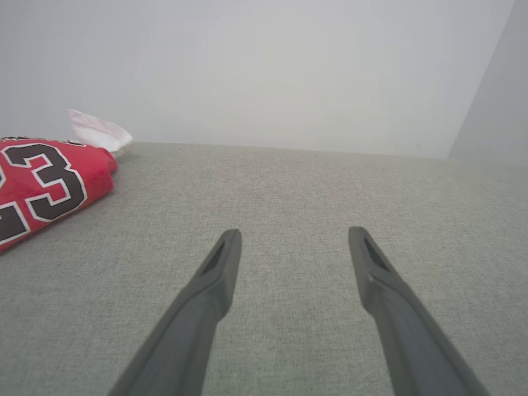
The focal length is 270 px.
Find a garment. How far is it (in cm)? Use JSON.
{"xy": [30, 183], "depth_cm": 21.6}
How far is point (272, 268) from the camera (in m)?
0.227
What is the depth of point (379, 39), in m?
0.585
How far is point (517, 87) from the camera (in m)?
0.693
